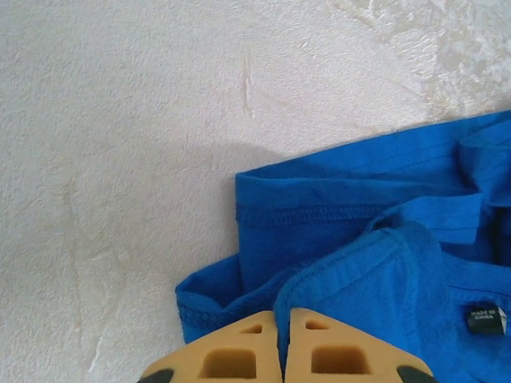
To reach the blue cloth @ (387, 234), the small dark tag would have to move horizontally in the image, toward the left.
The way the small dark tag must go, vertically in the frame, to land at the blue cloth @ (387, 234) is up.
